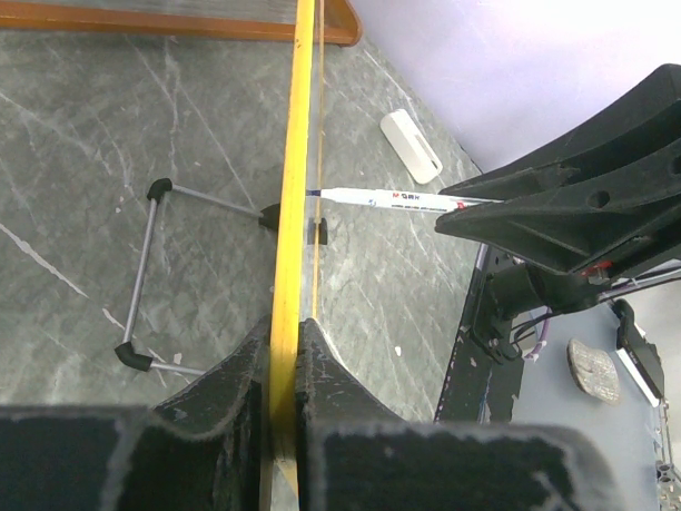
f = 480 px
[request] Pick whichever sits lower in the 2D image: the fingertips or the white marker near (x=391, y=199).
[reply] The fingertips.
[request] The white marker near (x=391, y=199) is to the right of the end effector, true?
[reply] Yes.
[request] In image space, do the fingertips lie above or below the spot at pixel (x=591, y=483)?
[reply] Above.
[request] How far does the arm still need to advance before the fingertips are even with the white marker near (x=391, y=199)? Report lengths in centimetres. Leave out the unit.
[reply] 11.0
